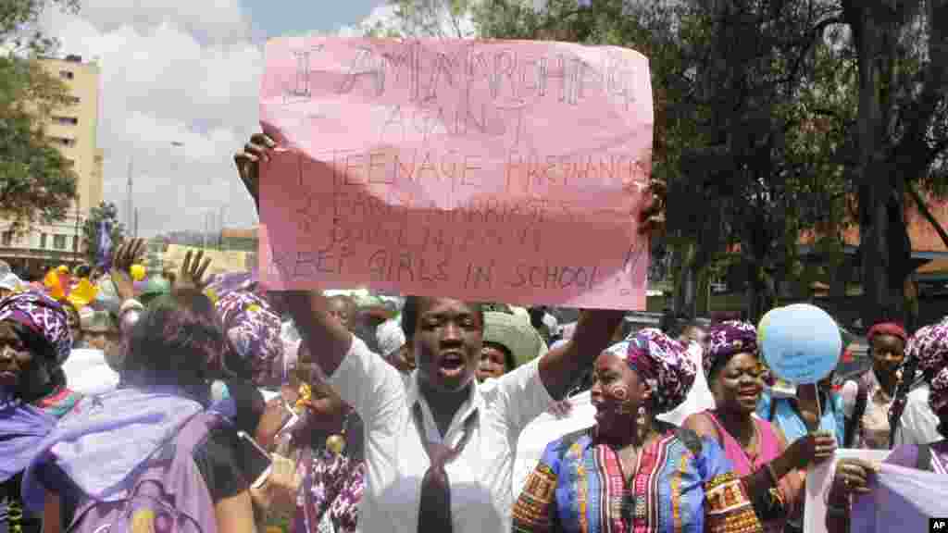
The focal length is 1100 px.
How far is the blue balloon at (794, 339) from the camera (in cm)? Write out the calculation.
Opposite edges: (757, 342), (842, 342)
Physical size ~ 28.6 cm
Apparent size = 842 - 757 = 85 px
Distance from the camera = focal length * physical size / apparent size = 1100 * 28.6 / 85 = 370.1 cm
